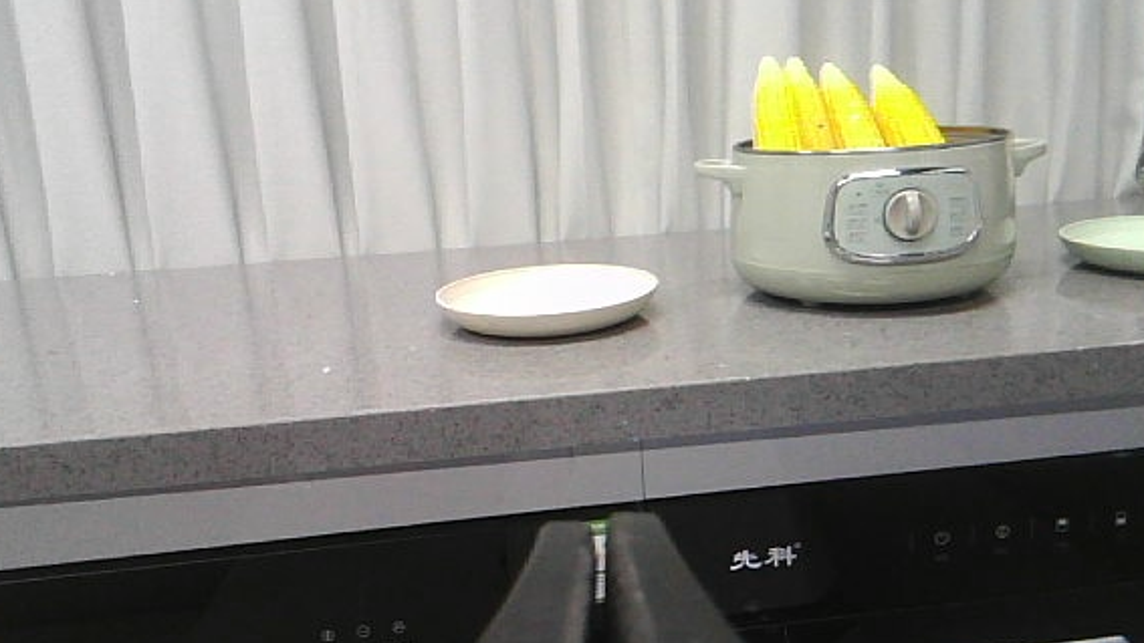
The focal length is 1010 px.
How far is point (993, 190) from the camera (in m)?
0.81
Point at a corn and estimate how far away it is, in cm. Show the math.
Position in the image: (906, 123)
Edges: (878, 122), (919, 97)
Apparent size = √((919 − 878)² + (122 − 97)²) = 48 px
Real size ≈ 4.3 cm
Depth = focal length × real size ÷ apparent size = 1010 × 4.3 ÷ 48 = 90.5 cm
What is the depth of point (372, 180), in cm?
125.0
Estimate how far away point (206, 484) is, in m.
0.67
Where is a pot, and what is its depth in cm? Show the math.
Position in the image: (848, 224)
Edges: (731, 228), (1013, 209)
Apparent size = √((1013 − 731)² + (228 − 209)²) = 283 px
Real size ≈ 22.9 cm
Depth = focal length × real size ÷ apparent size = 1010 × 22.9 ÷ 283 = 81.7 cm
